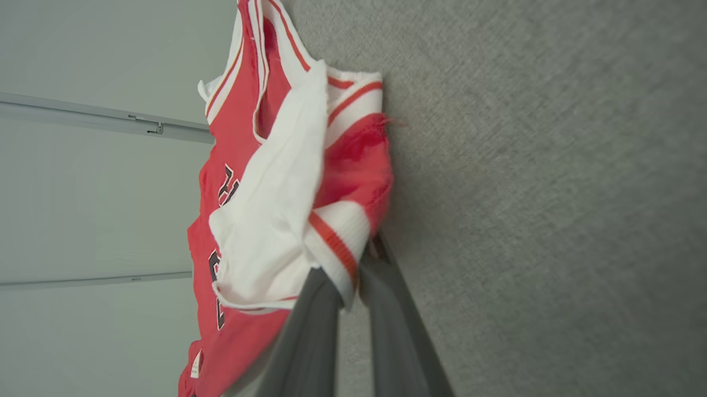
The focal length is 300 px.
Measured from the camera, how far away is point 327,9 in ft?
0.488

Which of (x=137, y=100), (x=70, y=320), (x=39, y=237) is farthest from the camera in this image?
(x=70, y=320)

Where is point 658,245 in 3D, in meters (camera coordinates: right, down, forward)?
(0.068, 0.010, 0.065)

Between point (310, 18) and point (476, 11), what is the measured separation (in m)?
0.105

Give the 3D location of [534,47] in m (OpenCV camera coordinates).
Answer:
(0.048, -0.040, 0.078)

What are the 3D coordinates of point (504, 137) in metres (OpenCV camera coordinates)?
(0.044, -0.018, 0.086)

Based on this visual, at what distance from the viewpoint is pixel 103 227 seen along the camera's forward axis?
94.6 centimetres

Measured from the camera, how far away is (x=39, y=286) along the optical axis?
1052 millimetres

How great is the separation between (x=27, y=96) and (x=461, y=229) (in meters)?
0.870

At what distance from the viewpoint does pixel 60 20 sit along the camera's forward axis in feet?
1.566

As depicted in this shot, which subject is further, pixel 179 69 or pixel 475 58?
pixel 179 69

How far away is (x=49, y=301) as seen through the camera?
1.068m

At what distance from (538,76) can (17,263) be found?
1.476 metres

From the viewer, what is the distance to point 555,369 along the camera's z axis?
0.272ft

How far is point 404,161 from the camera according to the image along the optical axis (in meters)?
0.113

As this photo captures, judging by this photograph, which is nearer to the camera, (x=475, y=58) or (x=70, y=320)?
(x=475, y=58)

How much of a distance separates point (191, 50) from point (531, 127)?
713 mm

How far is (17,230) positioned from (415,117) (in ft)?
4.104

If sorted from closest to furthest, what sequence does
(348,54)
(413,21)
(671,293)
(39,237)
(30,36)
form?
(671,293), (413,21), (348,54), (30,36), (39,237)

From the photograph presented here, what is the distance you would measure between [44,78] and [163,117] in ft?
0.744

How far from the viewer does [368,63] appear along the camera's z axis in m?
0.125

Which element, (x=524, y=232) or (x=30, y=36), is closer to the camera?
(x=524, y=232)

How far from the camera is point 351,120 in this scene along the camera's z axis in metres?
0.110
